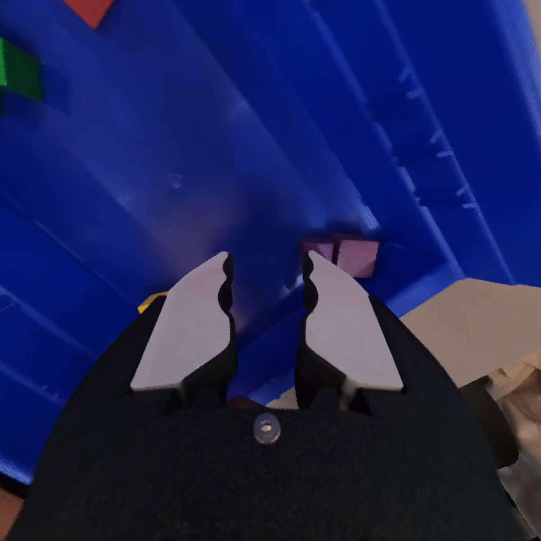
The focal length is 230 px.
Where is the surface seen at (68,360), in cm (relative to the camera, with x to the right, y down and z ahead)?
(-11.1, 4.9, 12.4)

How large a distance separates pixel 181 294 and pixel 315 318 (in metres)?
0.054

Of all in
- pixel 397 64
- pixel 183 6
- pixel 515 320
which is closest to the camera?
pixel 397 64

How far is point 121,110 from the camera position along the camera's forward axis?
0.448 ft

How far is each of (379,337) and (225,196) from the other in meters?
0.127

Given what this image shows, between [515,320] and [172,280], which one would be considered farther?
[515,320]

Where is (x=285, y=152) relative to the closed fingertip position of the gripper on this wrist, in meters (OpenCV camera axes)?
(0.011, -0.067, 0.004)

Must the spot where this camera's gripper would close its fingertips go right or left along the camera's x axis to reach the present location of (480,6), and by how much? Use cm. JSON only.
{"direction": "right", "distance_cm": 4.9}

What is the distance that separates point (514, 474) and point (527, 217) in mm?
497

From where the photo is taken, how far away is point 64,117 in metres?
0.137

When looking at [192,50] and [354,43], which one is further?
[192,50]

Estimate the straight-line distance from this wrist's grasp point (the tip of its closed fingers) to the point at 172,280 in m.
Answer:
0.082

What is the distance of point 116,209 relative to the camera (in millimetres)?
155

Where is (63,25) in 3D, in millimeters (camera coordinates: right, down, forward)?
(-112, -133, 123)

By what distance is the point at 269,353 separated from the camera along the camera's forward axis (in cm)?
16.9

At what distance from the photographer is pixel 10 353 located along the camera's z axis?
10.8 centimetres

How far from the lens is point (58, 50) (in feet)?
0.414

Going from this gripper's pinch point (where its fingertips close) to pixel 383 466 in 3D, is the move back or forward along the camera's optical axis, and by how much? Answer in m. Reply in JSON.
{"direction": "back", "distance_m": 0.100}

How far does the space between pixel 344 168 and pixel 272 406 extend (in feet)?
0.714

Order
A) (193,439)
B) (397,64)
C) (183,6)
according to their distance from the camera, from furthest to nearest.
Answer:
1. (183,6)
2. (397,64)
3. (193,439)

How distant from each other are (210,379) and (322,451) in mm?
36

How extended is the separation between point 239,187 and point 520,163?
0.131 metres

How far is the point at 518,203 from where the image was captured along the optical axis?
7.4 centimetres

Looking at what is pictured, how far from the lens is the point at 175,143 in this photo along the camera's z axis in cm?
14.4

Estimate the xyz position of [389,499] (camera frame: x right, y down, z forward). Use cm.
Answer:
(2.1, 4.0, 4.0)

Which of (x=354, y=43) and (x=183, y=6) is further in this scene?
(x=183, y=6)

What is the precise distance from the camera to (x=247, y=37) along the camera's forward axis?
0.127 meters
